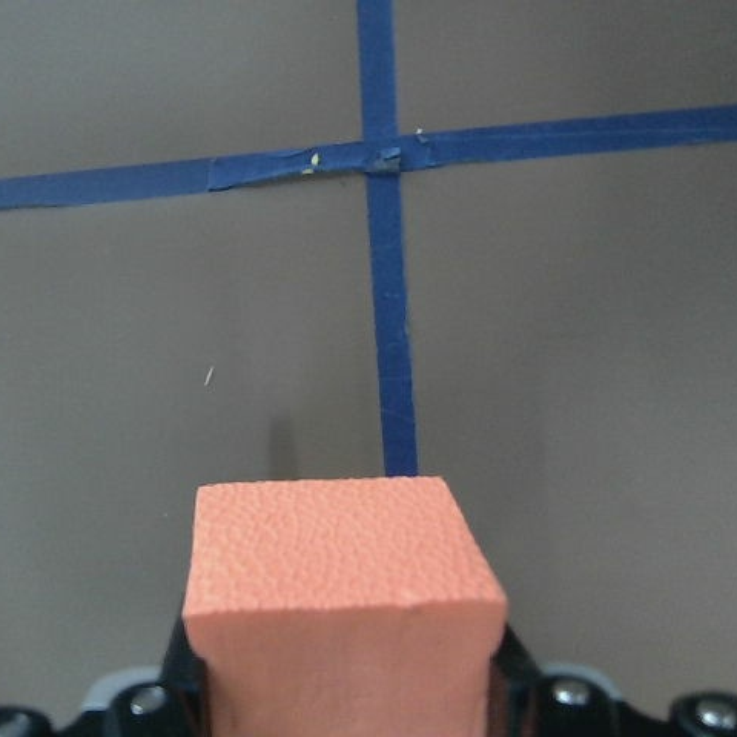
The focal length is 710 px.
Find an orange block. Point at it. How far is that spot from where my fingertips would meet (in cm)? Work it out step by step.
Where the fingertips would meet: pixel (334, 627), depth ≈ 16.0 cm
Orange block: pixel (344, 610), depth ≈ 12.6 cm
Ahead = object depth − fingertip depth = 12.6 − 16.0 = -3.4 cm
Right of the fingertips ≈ -0.1 cm
Down from the fingertips ≈ -1.5 cm
Total distance = √(ahead² + right² + down²) = √((-3.4)² + (-0.1)² + (-1.5)²) = 3.7 cm
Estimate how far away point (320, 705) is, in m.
0.13
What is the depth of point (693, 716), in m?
0.10
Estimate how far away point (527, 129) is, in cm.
19.8
